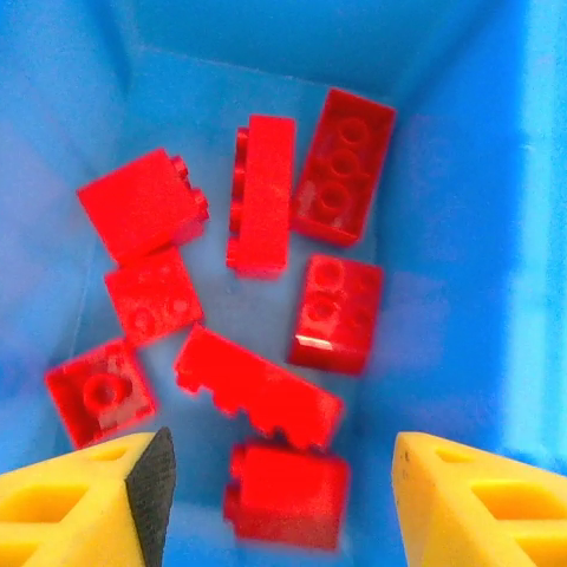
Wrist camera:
<question>Tell me how wide the red lego at (353, 132) is.</question>
<answer>3.2 cm</answer>
<question>Give me a length estimate for the red lego at (353, 132).</question>
<answer>6.5 cm</answer>
<question>Compute the norm of the vector from the blue bin at (519, 144) to the red lego at (353, 132).</question>
<answer>10.0 cm</answer>
